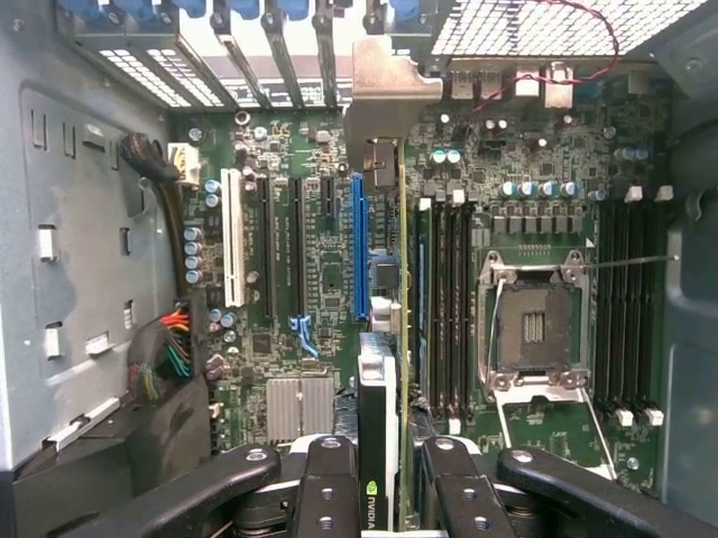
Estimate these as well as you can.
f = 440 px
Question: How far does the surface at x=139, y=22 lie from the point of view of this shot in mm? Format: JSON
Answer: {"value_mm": 173}

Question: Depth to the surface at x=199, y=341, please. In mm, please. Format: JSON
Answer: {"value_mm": 275}

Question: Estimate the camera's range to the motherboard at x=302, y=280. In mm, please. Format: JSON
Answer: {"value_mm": 287}

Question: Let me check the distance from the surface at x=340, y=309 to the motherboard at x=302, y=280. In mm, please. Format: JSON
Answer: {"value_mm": 32}

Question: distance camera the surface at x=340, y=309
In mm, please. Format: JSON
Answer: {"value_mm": 294}

